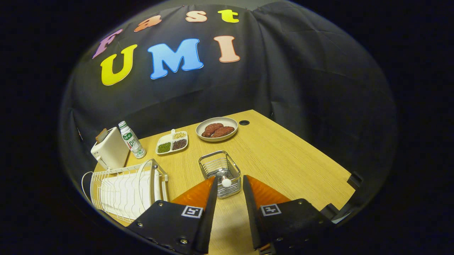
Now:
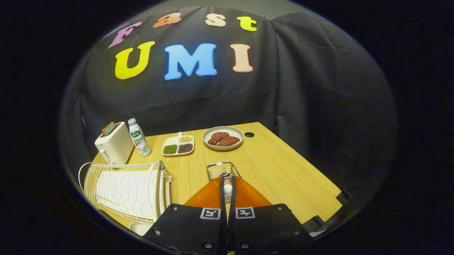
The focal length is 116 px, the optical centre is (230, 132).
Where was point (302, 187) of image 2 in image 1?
[308, 173]
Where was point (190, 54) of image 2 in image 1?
[174, 51]
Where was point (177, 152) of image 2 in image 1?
[171, 149]
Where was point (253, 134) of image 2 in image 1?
[248, 122]
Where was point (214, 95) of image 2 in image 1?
[203, 88]
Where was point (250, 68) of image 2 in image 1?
[237, 58]
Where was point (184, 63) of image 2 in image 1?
[169, 60]
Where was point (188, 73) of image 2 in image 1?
[174, 70]
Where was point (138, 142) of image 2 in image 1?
[131, 145]
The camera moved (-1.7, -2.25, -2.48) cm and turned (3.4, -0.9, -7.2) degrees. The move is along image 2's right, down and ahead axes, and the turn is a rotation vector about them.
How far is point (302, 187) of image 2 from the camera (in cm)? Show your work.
Same point in image 1: (308, 173)
Lens distortion: too large to triangulate
Estimated depth ≈ 25.1 cm
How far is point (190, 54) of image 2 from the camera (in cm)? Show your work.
Same point in image 1: (174, 51)
Lens distortion: too large to triangulate
Estimated depth ≈ 56.0 cm
